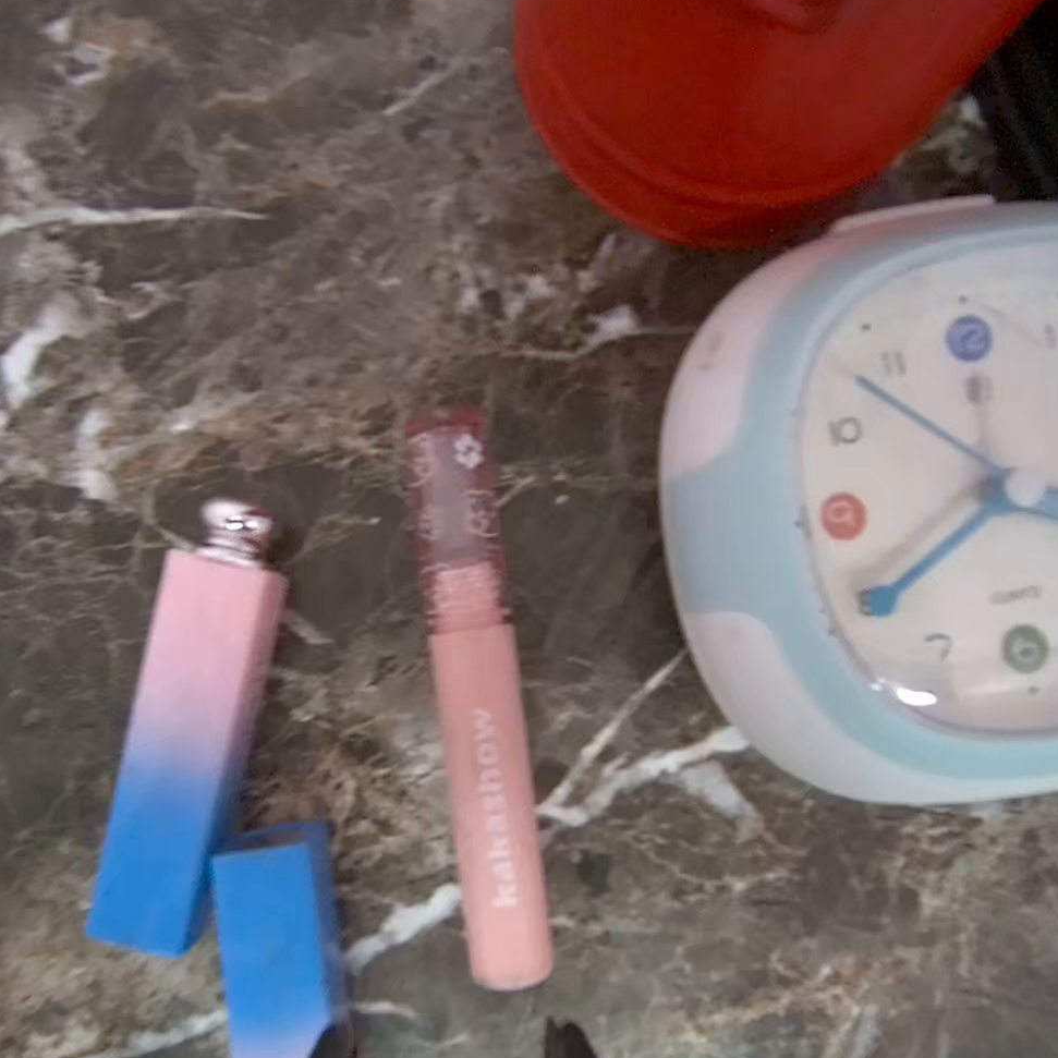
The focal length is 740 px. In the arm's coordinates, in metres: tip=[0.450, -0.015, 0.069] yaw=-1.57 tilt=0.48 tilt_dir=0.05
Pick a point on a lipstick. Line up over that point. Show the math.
Lipstick: pixel (448, 437)
Where the gripper would land: (454, 876)
Gap right in the picture: about -0.002 m
Gap up in the picture: about 0.080 m
Picture right, in the arm's axes = (cos(yaw), sin(yaw)) = (cos(-1.57), sin(-1.57)) = (0.001, -1.000)
Picture up, in the arm's axes = (-sin(yaw), cos(yaw)) = (1.000, 0.001)
Move = gap right * picture right + gap up * picture up = -0.002 * (0.001, -1.000) + 0.080 * (1.000, 0.001) = (0.080, 0.002) m
Target = tip + move = (0.450, -0.015) + (0.080, 0.002) = (0.530, -0.013) m
Distance to move = sqrt(0.080^2 + 0.002^2) = 0.080 m
Already lined up (within 0.02 m)? 0.080 >= 0.02, so no
